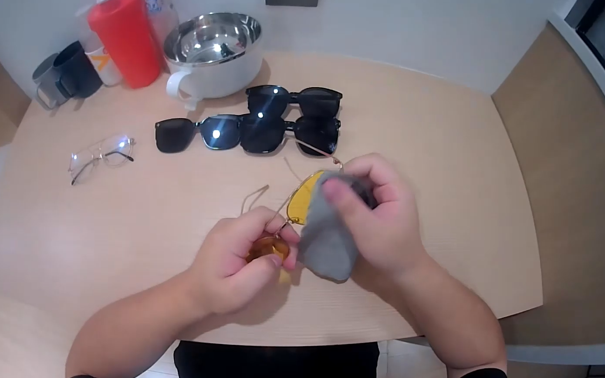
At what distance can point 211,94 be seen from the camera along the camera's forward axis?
398 millimetres

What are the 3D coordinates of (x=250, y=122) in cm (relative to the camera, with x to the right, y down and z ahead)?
(-7.7, -10.2, 39.3)

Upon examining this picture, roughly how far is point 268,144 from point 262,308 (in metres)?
0.22

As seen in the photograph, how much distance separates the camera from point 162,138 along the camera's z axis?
370mm

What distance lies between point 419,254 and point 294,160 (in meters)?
0.22

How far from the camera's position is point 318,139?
0.39 m

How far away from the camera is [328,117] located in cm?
39.9

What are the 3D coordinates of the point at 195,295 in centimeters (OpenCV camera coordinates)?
(-9.5, 9.3, 20.9)

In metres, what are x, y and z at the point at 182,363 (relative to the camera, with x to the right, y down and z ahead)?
(-0.253, 0.367, 0.439)

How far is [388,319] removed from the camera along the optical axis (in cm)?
29.9

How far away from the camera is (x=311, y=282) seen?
31.6cm

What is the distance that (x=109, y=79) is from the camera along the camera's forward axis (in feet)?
1.31

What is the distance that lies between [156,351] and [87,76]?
0.51m

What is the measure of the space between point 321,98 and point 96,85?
446 millimetres

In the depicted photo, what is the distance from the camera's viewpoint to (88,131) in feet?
1.23

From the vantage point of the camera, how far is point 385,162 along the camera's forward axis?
0.23 m
